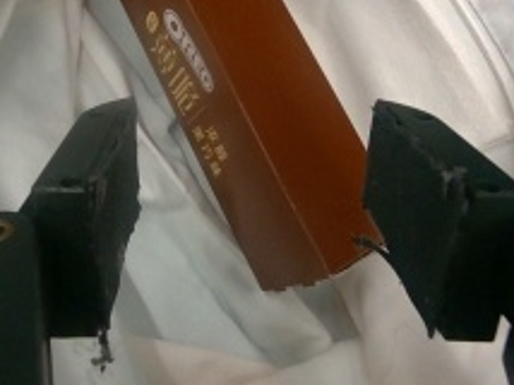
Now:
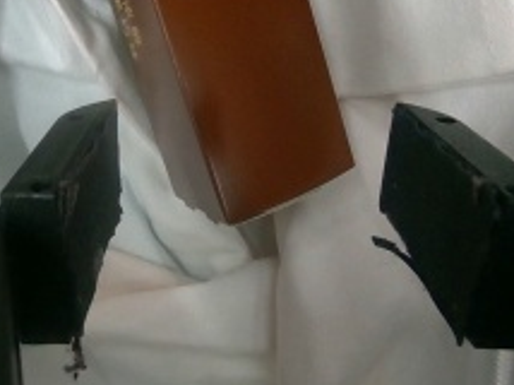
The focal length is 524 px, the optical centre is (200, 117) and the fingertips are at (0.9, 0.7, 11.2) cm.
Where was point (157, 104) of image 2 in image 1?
[236, 206]
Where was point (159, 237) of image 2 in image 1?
[253, 338]
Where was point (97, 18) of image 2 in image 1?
[177, 158]
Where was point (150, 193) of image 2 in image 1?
[236, 295]
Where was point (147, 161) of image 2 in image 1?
[230, 267]
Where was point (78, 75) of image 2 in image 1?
[165, 203]
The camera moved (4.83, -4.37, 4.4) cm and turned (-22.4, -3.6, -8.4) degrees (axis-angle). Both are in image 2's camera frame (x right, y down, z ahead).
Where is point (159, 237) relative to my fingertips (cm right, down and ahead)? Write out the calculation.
Match in image 1: (253, 338)
Lens distortion: small
Corrected for the turn = (253, 338) rotated by (22.4, 3.6, 8.4) degrees = (265, 130)
Parallax in y = 130 - 237 = -107 px
Pixels from centre = 130 - 117 = 13 px
Depth = (focal length × move down - pixels from centre × move ahead) / parallax = (524 × (-4.37) - 13 × 4.4) / (-107) = (-2289.88 - 57.2) / (-107) = -2347.08 / (-107) = 21.9 cm
Right of the camera = (x - centre x) × depth / focal length = (159 - 200) × 21.9 / 524 = -1.7 cm
Down from the camera = (y - centre y) × depth / focal length = (237 - 117) × 21.9 / 524 = 5.0 cm
Offset = (right, down, depth) - fingertips = (-1.7, 5.0, 21.9) - (0.9, 0.7, 11.2) = (-2.6, 4.3, 10.7) cm
Would the fingertips close on that exact spot? no
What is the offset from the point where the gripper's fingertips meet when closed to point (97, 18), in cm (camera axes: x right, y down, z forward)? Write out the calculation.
Match in image 1: (177, 158)
Lens distortion: small
Corrected for the turn = (177, 158) rotated by (22.4, 3.6, 8.4) degrees = (220, -53)
Parallax in x = 220 - 97 = 123 px
Pixels from centre = 220 - 200 = 20 px
Depth = (focal length × move right - pixels from centre × move ahead) / parallax = (524 × 4.83 - 20 × 4.4) / 123 = (2530.92 - 88) / 123 = 2442.92 / 123 = 19.9 cm
Right of the camera = (x - centre x) × depth / focal length = (97 - 200) × 19.9 / 524 = -3.9 cm
Down from the camera = (y - centre y) × depth / focal length = (18 - 117) × 19.9 / 524 = -3.8 cm
Offset = (right, down, depth) - fingertips = (-3.9, -3.8, 19.9) - (0.9, 0.7, 11.2) = (-4.8, -4.5, 8.7) cm
Would the fingertips close on that exact spot? no
